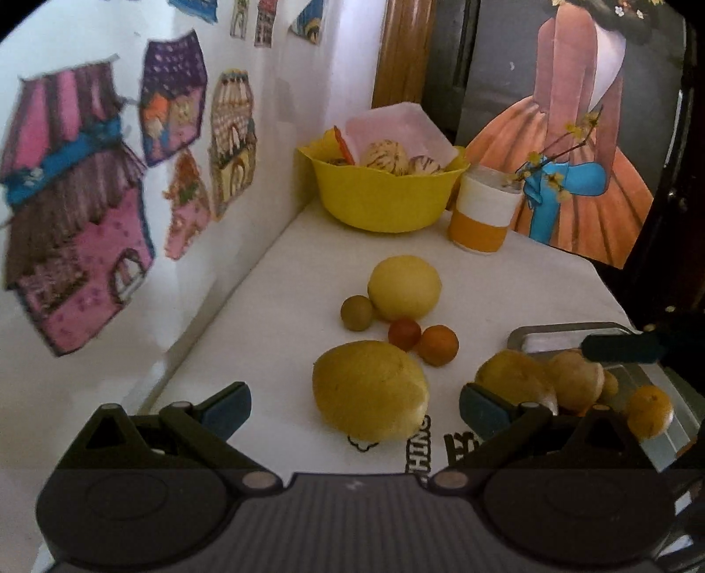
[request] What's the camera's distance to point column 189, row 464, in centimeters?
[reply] around 6.1 centimeters
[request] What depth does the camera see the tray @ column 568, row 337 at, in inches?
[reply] around 10.3 inches
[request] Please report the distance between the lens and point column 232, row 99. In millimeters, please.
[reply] around 177 millimeters
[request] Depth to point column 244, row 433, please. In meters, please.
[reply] around 0.169 meters
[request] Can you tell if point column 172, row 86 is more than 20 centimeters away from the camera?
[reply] nope
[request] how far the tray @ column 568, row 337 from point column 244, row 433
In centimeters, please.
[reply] around 28.4 centimeters
